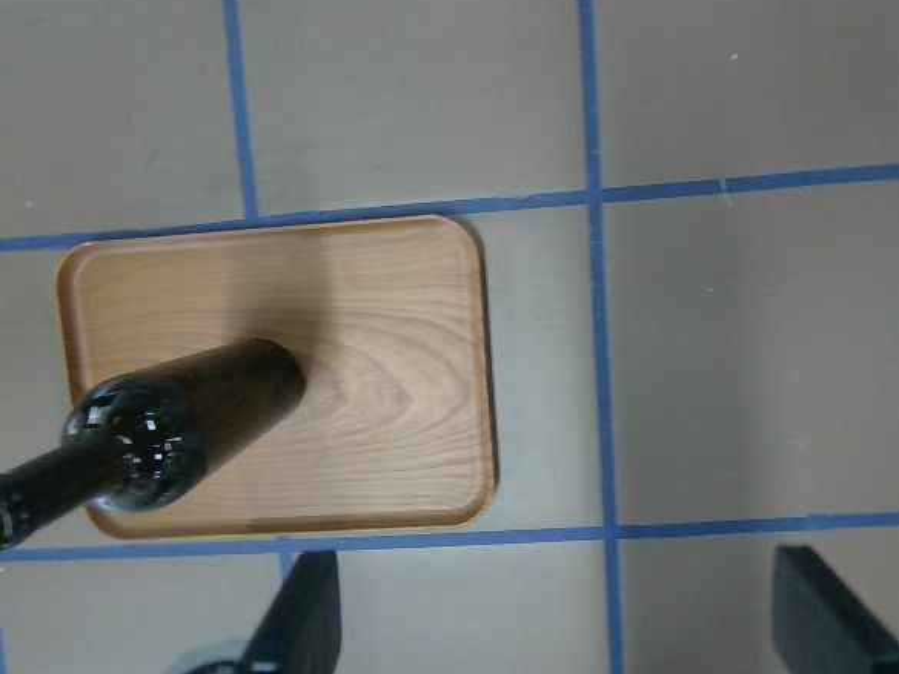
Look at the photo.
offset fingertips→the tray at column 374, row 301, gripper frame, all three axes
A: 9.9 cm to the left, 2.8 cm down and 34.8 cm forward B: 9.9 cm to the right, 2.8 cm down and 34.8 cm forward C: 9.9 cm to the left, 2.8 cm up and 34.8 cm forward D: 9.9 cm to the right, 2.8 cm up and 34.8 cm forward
C: 9.9 cm to the left, 2.8 cm up and 34.8 cm forward
